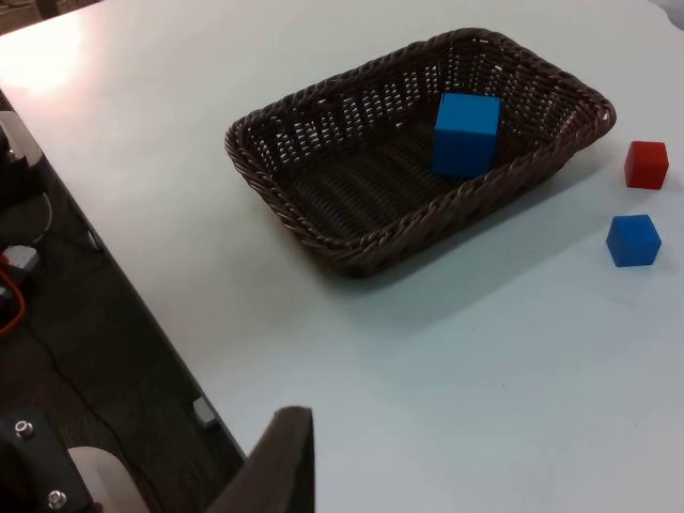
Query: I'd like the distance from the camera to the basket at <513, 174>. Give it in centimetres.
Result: 49.9
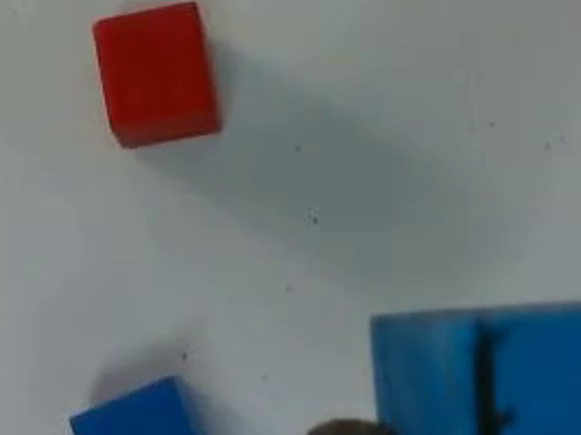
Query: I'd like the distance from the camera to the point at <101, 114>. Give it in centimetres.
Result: 37.1
